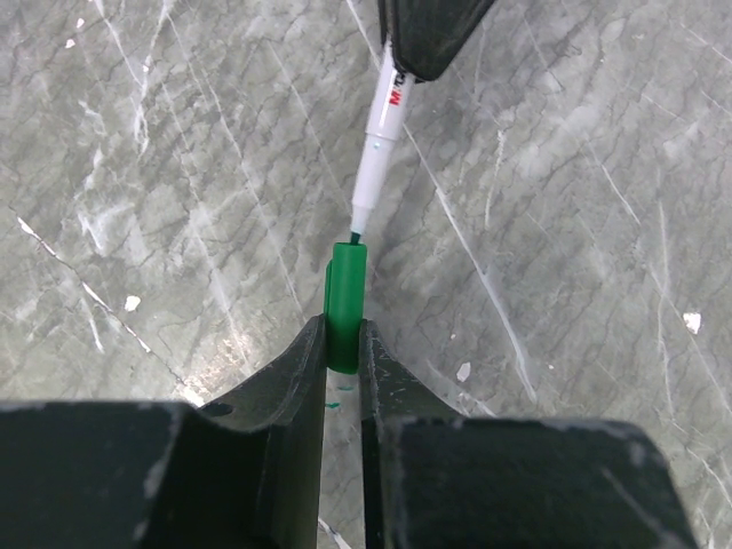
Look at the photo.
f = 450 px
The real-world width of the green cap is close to 1.3 centimeters.
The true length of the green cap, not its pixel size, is 4.1 centimeters.
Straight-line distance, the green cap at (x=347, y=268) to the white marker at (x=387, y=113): 4.7 centimeters.
